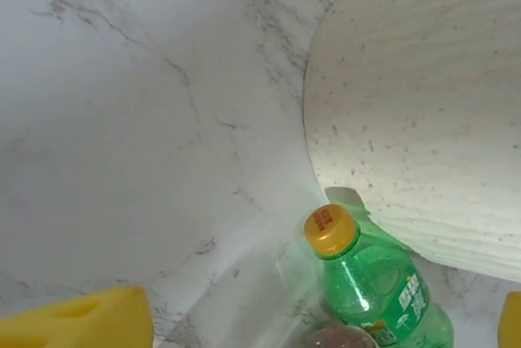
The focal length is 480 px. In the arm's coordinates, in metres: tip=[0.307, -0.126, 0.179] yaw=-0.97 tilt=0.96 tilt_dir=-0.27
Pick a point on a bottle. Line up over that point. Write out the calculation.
Bottle: at (377, 294)
Where the gripper would land: (50, 239)
Gap right in the image ~ 0.169 m
Gap up in the image ~ -0.042 m
Image right, in the arm's axes = (cos(yaw), sin(yaw)) = (cos(-0.97), sin(-0.97)) = (0.565, -0.825)
Image up, in the arm's axes = (-sin(yaw), cos(yaw)) = (0.825, 0.565)
Move = gap right * image right + gap up * image up = 0.169 * (0.565, -0.825) + (-0.042) * (0.825, 0.565) = (0.061, -0.163) m
Target = tip + move = (0.307, -0.126) + (0.061, -0.163) = (0.368, -0.289) m
Distance to move = sqrt(0.061**2 + (-0.163)**2) = 0.174 m
Lined up to begin with (within 0.02 m)? 0.174 >= 0.02, so no
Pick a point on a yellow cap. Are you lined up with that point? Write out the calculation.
Yellow cap: at (328, 228)
Where the gripper would land: (50, 239)
Gap right in the image ~ 0.137 m
Gap up in the image ~ 0.000 m
Image right, in the arm's axes = (cos(yaw), sin(yaw)) = (cos(-0.97), sin(-0.97)) = (0.565, -0.825)
Image up, in the arm's axes = (-sin(yaw), cos(yaw)) = (0.825, 0.565)
Move = gap right * image right + gap up * image up = 0.137 * (0.565, -0.825) + 0.000 * (0.825, 0.565) = (0.077, -0.113) m
Target = tip + move = (0.307, -0.126) + (0.077, -0.113) = (0.384, -0.239) m
Distance to move = sqrt(0.077**2 + (-0.113)**2) = 0.137 m
Lined up (within 0.02 m)? 0.137 >= 0.02, so no
